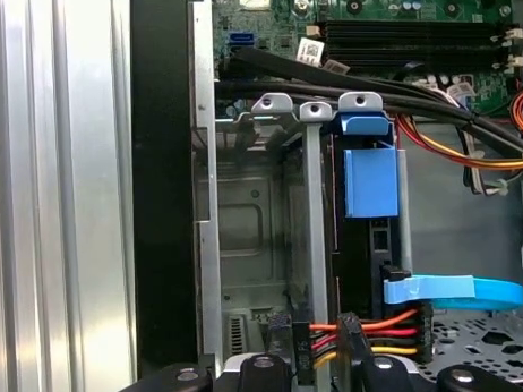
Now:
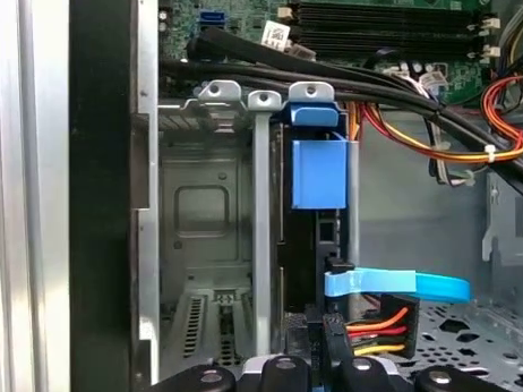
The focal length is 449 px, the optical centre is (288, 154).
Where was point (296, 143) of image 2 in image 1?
[347, 152]
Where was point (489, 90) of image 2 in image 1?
[517, 98]
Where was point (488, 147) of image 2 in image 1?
out of view
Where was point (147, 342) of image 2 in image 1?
[211, 356]
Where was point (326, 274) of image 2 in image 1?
[385, 282]
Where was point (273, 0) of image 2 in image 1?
[299, 19]
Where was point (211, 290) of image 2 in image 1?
[247, 309]
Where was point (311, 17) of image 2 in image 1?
[338, 34]
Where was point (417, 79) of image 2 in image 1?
[445, 91]
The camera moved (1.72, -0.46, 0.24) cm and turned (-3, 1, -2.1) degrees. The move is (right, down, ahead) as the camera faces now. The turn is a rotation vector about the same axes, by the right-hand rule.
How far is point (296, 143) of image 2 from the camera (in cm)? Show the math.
Same point in image 1: (347, 152)
Lens distortion: small
With the camera's turn undone = (347, 152) rotated by (3, -1, 2.1) degrees = (340, 131)
Parallax in x = 340 - 296 = 44 px
Pixels from centre = 340 - 288 = 52 px
Depth = (focal length · move right - pixels from centre · move ahead) / parallax = (449 · 1.72 - 52 · 0.24) / 44 = (772.28 - 12.48) / 44 = 759.8 / 44 = 17.3 cm
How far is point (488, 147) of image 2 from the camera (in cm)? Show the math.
Same point in image 1: out of view, so can't triangulate
Depth ≈ 24.5 cm
